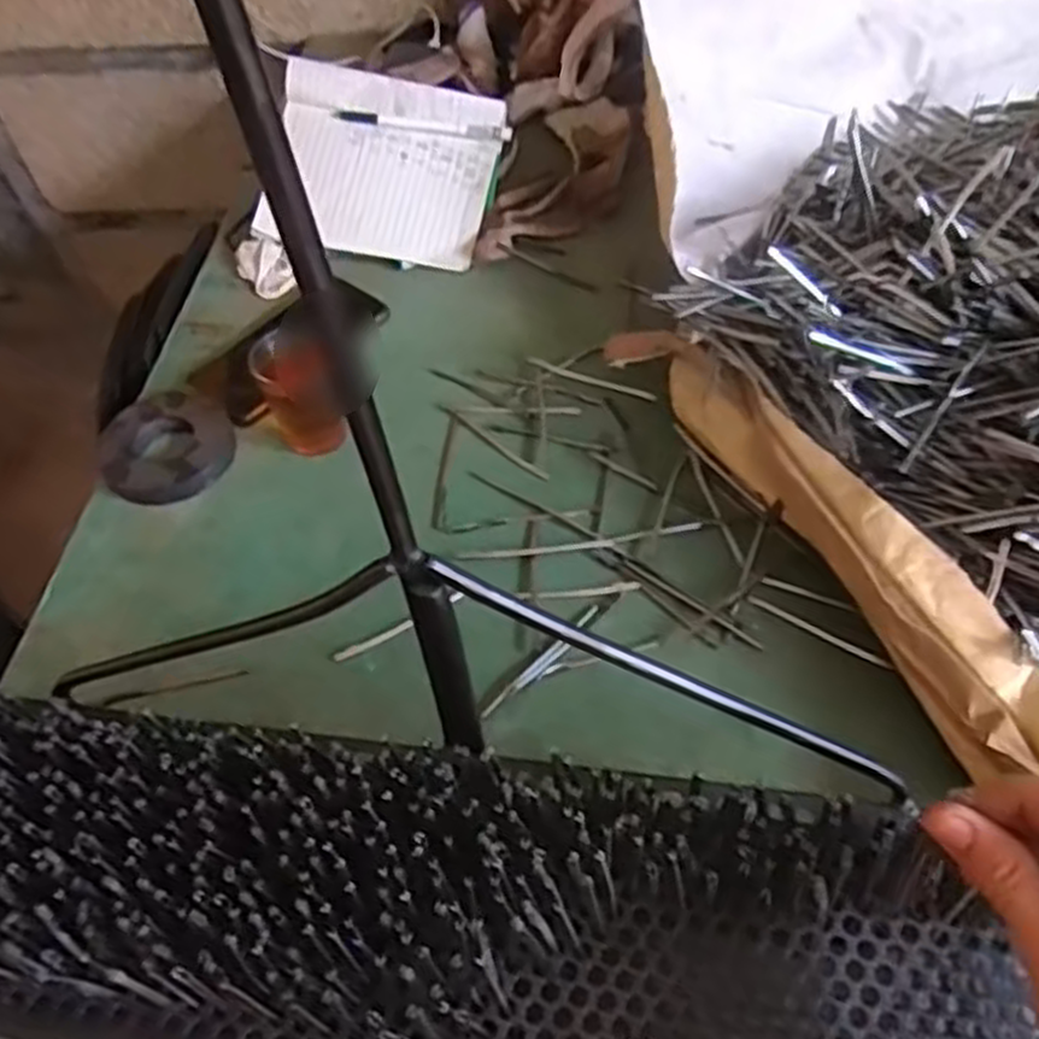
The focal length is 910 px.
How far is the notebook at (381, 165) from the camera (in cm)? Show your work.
Opposite edges: (283, 108), (501, 154)
Physical size ≈ 19.9 cm
Size in the image = √((501 - 283)² + (154 - 108)²) = 223 px
Distance from the camera = focal length · physical size / size in the image = 910 · 19.9 / 223 = 81.2 cm
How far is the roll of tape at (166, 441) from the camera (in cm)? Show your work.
Opposite edges: (98, 447), (236, 447)
Physical size ≈ 10.2 cm
Size in the image = 236 - 98 = 138 px
Distance from the camera = focal length · physical size / size in the image = 910 · 10.2 / 138 = 67.3 cm
